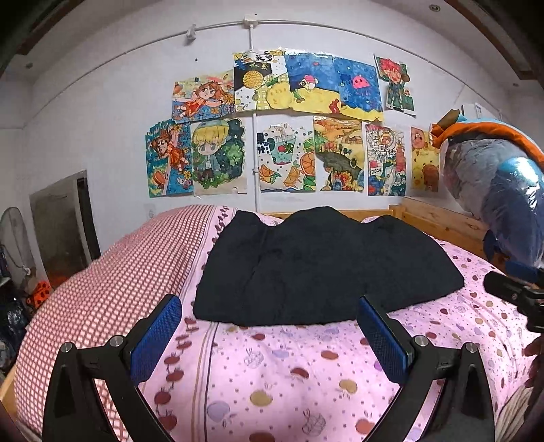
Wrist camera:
Along the camera's viewing axis, the pink spotted bedsheet at <289, 367> is 189 mm out.
Along the camera's viewing axis, the wall at <280, 118> is 843 mm out.
Along the camera's viewing axis, the spot at <103, 305> is 219 mm out.
Along the camera's viewing axis, the large black garment at <320, 269> is 309 mm out.
Along the camera's viewing axis, the spot at <219, 70> is 754 mm out.
Along the camera's viewing axis, the red checked cover at <112, 282> is 267 mm out.
Checking the spot at <245, 203> against the spot at <191, 335>, the farther from the camera turns out to be the spot at <245, 203>.
The z-distance from the camera to the spot at <95, 189> is 906 mm.
